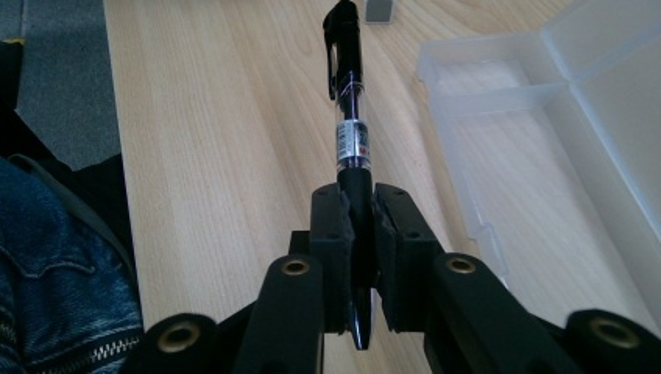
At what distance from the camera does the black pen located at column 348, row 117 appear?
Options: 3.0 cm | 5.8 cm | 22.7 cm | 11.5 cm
11.5 cm
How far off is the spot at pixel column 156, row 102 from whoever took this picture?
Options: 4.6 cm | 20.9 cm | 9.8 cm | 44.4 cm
20.9 cm
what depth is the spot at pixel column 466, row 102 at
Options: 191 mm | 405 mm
191 mm
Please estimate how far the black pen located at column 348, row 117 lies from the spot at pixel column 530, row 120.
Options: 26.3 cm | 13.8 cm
13.8 cm
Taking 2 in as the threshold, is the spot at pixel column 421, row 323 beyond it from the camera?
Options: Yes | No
Yes
